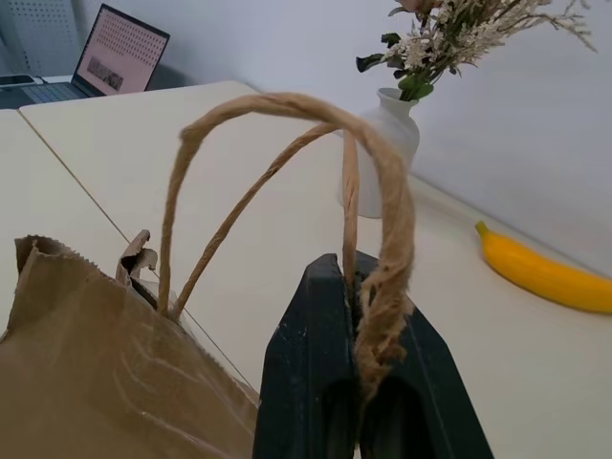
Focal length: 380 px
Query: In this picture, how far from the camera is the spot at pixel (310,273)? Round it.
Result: 8 centimetres.
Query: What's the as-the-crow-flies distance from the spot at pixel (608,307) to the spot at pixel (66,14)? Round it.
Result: 164 centimetres.
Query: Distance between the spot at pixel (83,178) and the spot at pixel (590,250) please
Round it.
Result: 61 centimetres.
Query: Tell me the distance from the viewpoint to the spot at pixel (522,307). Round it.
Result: 39 centimetres.
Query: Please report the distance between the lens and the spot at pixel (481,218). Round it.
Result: 53 centimetres.
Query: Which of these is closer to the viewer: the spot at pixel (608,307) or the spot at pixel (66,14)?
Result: The spot at pixel (608,307).
